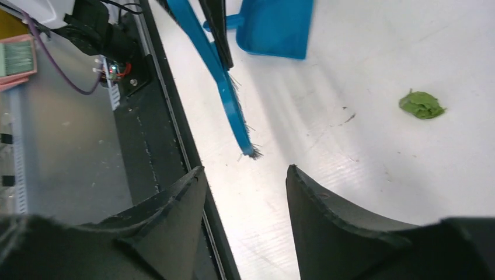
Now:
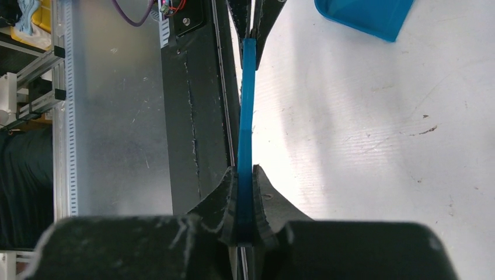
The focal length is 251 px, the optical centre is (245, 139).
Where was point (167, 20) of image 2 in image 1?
[116, 86]
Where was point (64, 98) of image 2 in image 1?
[13, 183]
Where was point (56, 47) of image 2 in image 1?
[3, 135]
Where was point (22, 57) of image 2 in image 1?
out of view
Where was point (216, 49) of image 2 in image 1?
[165, 100]
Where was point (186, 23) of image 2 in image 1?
[134, 83]
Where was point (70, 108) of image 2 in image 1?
[20, 193]
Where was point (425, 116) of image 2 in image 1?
[344, 107]
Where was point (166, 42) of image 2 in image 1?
[117, 104]
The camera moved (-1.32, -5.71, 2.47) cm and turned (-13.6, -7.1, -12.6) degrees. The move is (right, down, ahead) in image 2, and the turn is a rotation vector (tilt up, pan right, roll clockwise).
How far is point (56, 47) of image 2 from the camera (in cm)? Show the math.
In image 1: (3, 135)
Lens distortion: small
With the camera's turn undone = (3, 135) rotated by (13.6, 7.1, 12.6) degrees = (58, 30)
Parallax in y = 30 - 47 = -17 px
Pixels from centre = 30 - 139 = -109 px
Depth = (focal length × move down - pixels from centre × move ahead) / parallax = (251 × (-5.71) - (-109) × 2.47) / (-17) = (-1433.21 - (-269.23)) / (-17) = -1163.98 / (-17) = 68.5 cm
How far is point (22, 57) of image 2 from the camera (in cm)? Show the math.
In image 1: out of view, so can't triangulate
Estimated depth ≈ 222.2 cm
